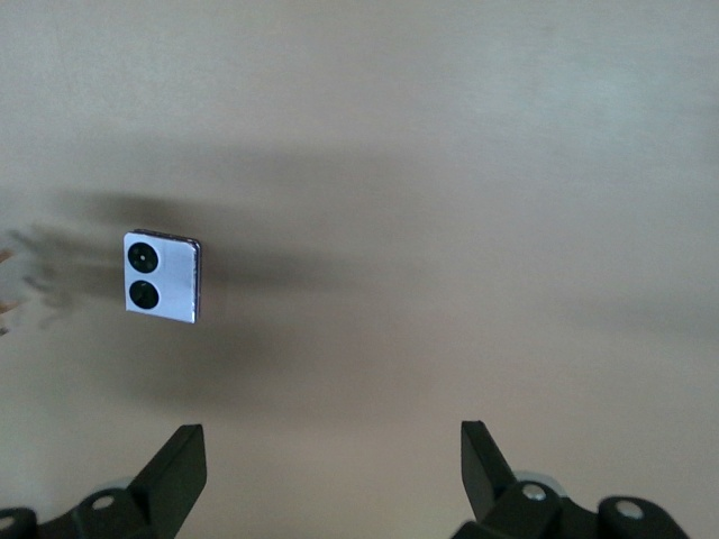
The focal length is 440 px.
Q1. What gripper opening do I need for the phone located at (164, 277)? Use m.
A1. 0.077 m

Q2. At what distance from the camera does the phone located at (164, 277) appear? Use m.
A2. 0.424 m

